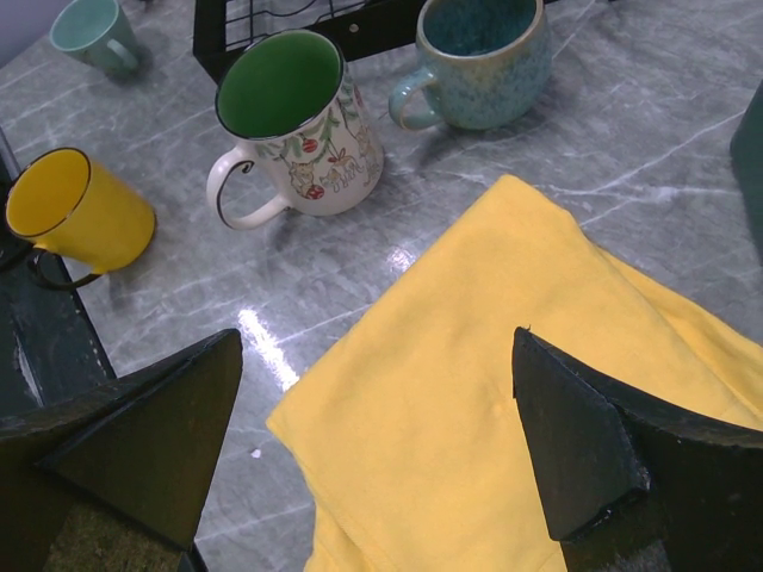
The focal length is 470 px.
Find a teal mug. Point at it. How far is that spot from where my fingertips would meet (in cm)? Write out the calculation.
Where the fingertips would meet: at (373, 341), depth: about 14.9 cm
Teal mug: at (483, 74), depth: about 33.7 cm
Ahead = object depth - fingertip depth = 33.7 - 14.9 = 18.8 cm
Right of the fingertips: about 7.3 cm
Down from the fingertips: about -17.0 cm
Total distance = sqrt(ahead^2 + right^2 + down^2) = sqrt(18.8^2 + 7.3^2 + (-17.0)^2) = 26.4 cm
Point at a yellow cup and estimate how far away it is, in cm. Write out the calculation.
Position in the image: (62, 181)
Edges: (48, 154), (107, 271)
Apparent span = sqrt((107 - 48)^2 + (271 - 154)^2) = 131 px
Physical span: about 11.3 cm
Distance from the camera = focal length * physical span / apparent span = 470 * 11.3 / 131 = 40.5 cm
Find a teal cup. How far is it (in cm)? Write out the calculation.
Position in the image: (91, 30)
Edges: (49, 37), (134, 37)
Apparent span = 134 - 49 = 85 px
Physical span: about 9.7 cm
Distance from the camera = focal length * physical span / apparent span = 470 * 9.7 / 85 = 53.6 cm
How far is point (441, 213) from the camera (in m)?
0.39
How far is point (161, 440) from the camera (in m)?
0.10
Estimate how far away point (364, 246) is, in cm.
39.4
